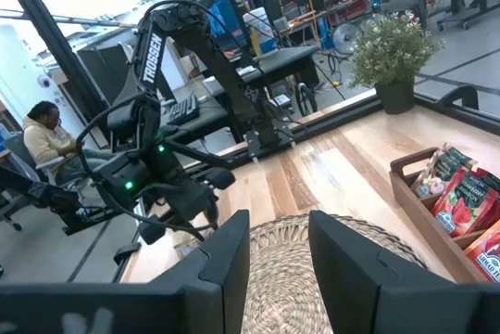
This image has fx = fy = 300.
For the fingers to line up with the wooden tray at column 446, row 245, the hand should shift 0.196 metres to the right.
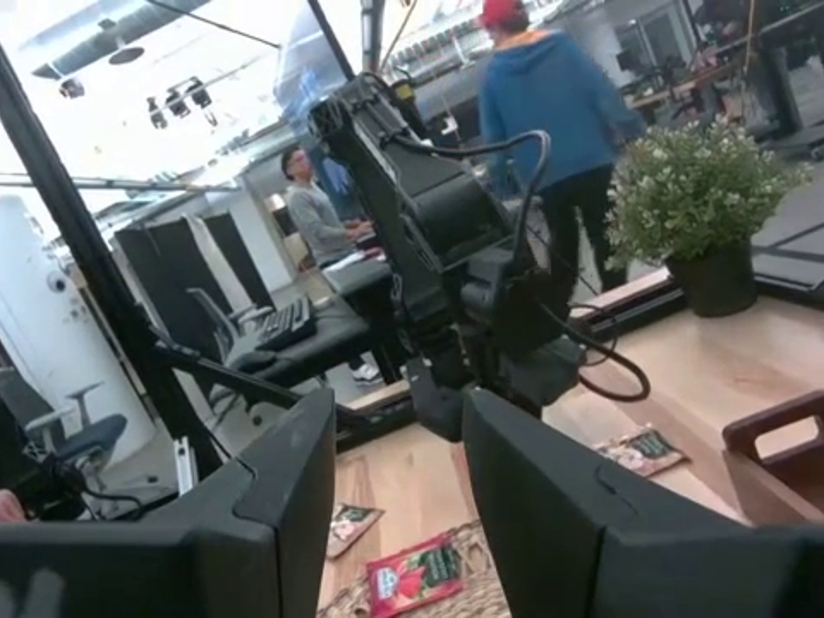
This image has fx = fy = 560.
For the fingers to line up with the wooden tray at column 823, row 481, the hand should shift 0.287 metres to the right.
